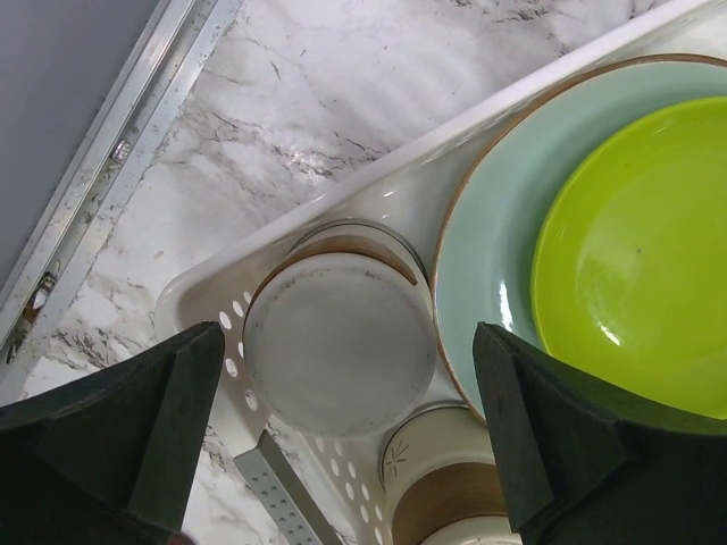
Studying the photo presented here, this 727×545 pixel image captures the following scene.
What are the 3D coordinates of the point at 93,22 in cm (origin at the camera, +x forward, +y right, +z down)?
(20.6, -12.8, -12.0)

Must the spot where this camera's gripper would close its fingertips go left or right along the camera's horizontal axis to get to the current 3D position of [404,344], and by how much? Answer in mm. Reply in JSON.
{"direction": "right", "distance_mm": 19}

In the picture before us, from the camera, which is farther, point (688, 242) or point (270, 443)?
point (688, 242)

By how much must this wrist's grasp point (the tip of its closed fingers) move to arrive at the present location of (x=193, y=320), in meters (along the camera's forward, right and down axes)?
(0.001, -0.052, -0.004)

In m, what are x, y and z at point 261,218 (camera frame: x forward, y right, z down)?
(0.222, -0.053, -0.030)

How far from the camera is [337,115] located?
0.697ft

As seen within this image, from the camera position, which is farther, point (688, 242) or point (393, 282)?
point (688, 242)

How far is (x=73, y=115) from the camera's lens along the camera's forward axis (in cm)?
22.8

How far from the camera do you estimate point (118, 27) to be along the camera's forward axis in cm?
21.8

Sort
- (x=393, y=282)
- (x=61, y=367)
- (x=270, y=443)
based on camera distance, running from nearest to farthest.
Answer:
1. (x=393, y=282)
2. (x=270, y=443)
3. (x=61, y=367)

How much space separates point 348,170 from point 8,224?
18.4 cm

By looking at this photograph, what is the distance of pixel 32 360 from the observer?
9.47 inches

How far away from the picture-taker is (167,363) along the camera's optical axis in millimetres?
107

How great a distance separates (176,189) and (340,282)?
0.126 metres

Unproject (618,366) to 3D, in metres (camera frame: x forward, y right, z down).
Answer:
(0.217, 0.123, 0.043)

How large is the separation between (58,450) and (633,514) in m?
0.088

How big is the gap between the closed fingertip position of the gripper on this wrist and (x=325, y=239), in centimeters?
3.4

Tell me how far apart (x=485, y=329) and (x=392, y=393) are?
0.038 m

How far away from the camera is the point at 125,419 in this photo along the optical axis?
8.8 centimetres

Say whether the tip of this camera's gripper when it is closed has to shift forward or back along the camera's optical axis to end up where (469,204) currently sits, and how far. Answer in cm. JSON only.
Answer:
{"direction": "forward", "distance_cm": 4.8}

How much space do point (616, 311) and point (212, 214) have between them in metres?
0.203

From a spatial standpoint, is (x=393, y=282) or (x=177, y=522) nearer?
(x=177, y=522)

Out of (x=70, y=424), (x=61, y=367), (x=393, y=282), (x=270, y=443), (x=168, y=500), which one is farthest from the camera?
(x=61, y=367)

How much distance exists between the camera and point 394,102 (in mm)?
212

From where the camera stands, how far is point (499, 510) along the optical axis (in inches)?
6.71

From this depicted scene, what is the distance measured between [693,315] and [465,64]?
0.163 m

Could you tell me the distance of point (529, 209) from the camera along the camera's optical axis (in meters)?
0.200
